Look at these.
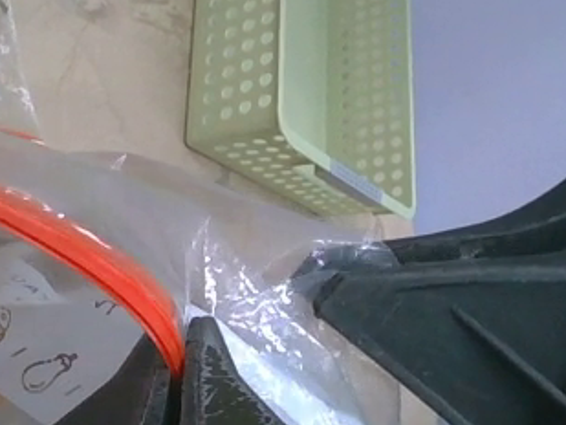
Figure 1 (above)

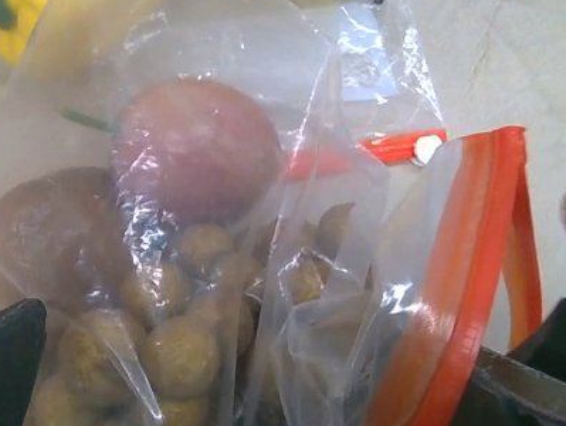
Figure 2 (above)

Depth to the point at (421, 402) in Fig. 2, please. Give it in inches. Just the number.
3.4
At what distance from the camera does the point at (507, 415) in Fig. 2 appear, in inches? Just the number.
3.2
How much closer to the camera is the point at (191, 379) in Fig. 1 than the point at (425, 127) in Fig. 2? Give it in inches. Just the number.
7.4
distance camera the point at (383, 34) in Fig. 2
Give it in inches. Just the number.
11.4
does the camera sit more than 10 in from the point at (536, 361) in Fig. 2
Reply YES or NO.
NO.
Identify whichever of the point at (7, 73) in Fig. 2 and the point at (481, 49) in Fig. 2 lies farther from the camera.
point at (481, 49) in Fig. 2
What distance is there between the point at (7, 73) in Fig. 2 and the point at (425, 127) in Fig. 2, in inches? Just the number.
8.0
